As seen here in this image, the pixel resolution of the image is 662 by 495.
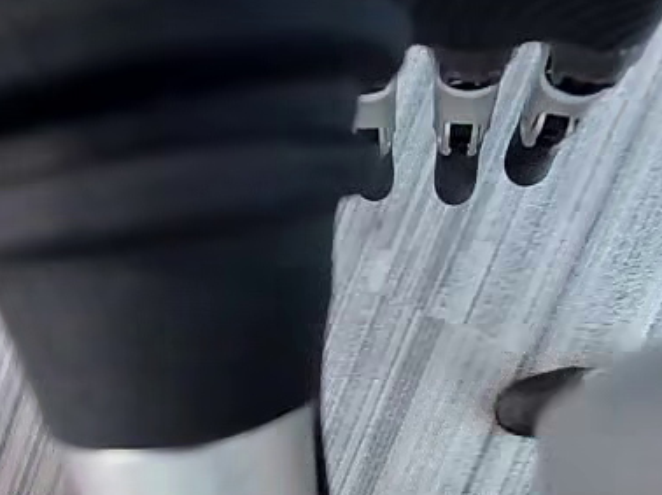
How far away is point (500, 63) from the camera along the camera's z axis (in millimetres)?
125

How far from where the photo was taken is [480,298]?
555mm

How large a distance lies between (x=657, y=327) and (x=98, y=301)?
54.1 centimetres

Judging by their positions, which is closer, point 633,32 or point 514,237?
point 633,32

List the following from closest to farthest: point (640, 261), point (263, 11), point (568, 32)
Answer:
point (263, 11) < point (568, 32) < point (640, 261)

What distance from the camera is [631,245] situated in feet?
1.632

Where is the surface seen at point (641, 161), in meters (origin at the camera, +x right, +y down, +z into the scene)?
(0.306, -0.084, 0.511)

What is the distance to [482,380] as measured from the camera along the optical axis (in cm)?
53.4

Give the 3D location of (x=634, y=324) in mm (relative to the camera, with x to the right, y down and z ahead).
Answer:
(291, 73, 479)

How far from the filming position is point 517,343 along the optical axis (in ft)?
1.724

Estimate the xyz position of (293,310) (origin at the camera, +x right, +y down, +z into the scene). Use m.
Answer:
(-0.004, 0.006, 0.050)

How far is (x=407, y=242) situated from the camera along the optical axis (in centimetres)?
60.9

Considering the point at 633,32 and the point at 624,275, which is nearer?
the point at 633,32

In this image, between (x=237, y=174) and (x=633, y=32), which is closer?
(x=237, y=174)

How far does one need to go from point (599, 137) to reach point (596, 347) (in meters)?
0.213

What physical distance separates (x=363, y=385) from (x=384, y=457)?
8.4cm

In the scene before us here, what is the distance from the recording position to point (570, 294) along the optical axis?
20.18 inches

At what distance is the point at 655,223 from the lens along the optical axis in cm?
49.2

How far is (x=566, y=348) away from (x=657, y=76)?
28.4cm

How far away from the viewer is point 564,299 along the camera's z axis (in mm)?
514

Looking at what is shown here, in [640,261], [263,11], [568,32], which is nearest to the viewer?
[263,11]

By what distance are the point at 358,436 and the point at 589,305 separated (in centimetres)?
29.0

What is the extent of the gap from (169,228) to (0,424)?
0.957 metres
